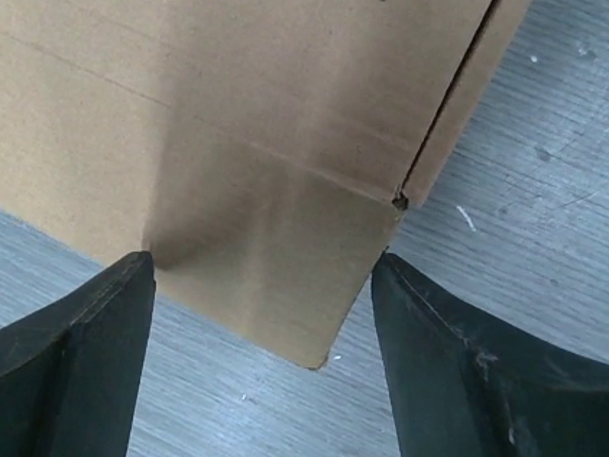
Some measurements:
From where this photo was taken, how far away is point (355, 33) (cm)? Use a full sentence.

Measured from the camera, point (355, 33) is 10.6 cm away.

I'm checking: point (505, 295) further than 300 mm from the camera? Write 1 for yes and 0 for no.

0

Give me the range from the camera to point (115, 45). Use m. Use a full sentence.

The z-distance from the camera to point (115, 45) is 0.119 m.

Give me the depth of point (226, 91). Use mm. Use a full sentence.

Point (226, 91) has a depth from the camera of 118 mm.

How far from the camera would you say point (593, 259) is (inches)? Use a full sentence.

In camera coordinates, point (593, 259) has a depth of 7.0 in.

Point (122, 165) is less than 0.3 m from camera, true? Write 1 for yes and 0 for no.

1

